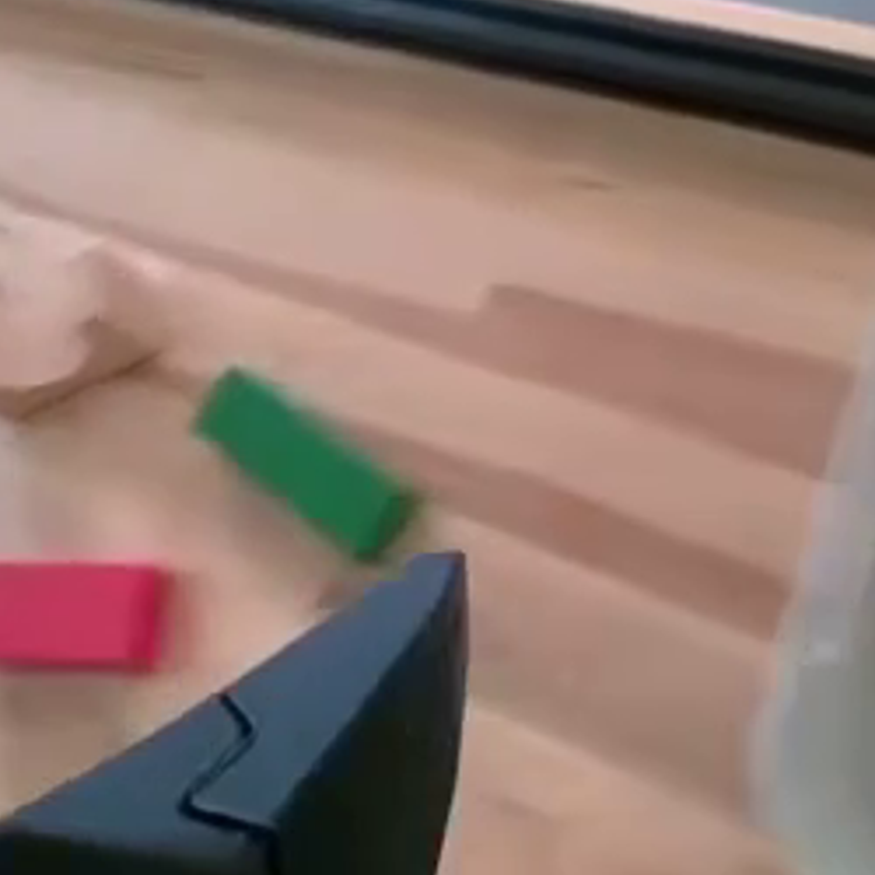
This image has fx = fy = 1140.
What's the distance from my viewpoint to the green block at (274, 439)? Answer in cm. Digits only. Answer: 34.0
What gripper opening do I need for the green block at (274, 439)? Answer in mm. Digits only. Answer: 25
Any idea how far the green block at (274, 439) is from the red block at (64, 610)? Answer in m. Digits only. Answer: 0.080
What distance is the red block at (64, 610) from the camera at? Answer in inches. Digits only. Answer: 13.2
